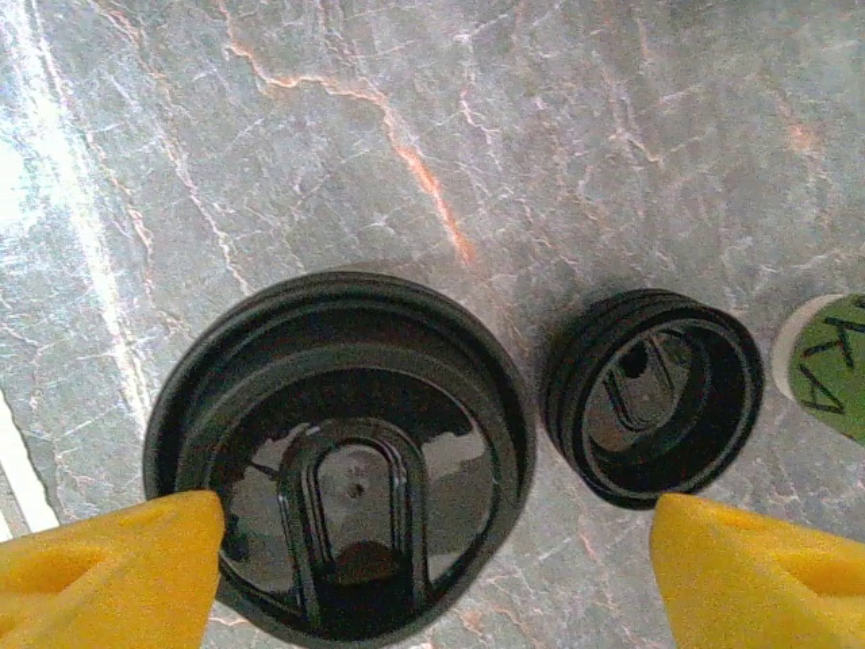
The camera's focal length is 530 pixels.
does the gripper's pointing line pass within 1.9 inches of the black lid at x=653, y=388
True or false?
false
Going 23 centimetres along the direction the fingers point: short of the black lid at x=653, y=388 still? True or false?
false
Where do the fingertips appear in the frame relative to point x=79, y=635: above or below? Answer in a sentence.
The fingertips appear above point x=79, y=635 in the frame.
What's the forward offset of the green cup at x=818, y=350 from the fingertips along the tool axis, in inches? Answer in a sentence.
In the gripper's forward direction, the gap from the tips to the green cup at x=818, y=350 measures 5.7 inches.
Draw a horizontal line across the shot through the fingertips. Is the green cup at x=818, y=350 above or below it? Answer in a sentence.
The green cup at x=818, y=350 appears above the fingertips in the shot.
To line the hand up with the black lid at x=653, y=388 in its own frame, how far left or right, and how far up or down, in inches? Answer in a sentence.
The alignment correction needed for the black lid at x=653, y=388 in the gripper's frame is 3.6 inches right and 2.1 inches down.
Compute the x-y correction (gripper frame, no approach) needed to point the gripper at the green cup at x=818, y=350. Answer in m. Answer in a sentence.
The in-plane displacement from the gripper axis to the green cup at x=818, y=350 amounts to 0.176 metres right and 0.047 metres down.
